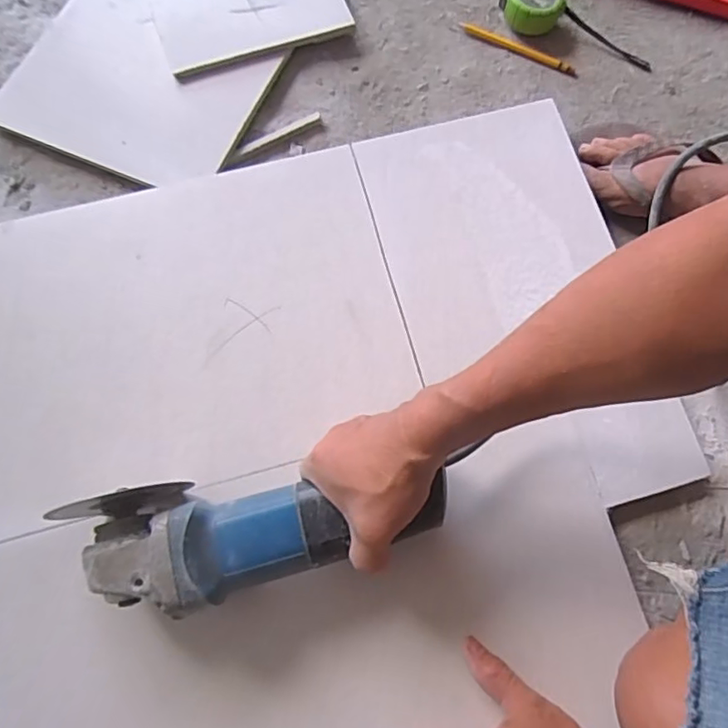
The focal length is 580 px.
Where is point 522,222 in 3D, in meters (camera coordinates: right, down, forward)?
(0.153, -0.137, 0.541)

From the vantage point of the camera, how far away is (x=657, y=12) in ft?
2.100

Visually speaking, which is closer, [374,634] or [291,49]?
[374,634]

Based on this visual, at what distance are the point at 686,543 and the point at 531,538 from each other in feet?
0.440

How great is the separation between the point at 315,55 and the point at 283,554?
0.517 m

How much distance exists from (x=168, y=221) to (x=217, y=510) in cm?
27.8

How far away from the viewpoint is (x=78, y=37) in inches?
24.64

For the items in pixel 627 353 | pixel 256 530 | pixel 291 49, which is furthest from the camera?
pixel 291 49

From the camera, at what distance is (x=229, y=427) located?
504 millimetres

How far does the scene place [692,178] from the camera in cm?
51.1

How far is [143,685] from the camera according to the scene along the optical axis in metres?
0.461

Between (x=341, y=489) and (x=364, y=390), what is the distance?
122mm

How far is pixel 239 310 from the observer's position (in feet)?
1.730

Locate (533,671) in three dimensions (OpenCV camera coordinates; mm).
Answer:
(132, 236, 451)

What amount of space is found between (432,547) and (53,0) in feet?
2.308

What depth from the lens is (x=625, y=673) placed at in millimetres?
394

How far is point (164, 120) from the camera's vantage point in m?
0.597

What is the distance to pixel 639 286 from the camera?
293mm

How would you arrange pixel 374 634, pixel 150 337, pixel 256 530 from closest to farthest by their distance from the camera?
pixel 256 530, pixel 374 634, pixel 150 337

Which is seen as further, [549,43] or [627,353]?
[549,43]

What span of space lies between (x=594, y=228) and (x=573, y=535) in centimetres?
28.1

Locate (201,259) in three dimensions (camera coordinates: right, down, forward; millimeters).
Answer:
(-148, -97, 536)

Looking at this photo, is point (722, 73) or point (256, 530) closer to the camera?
point (256, 530)
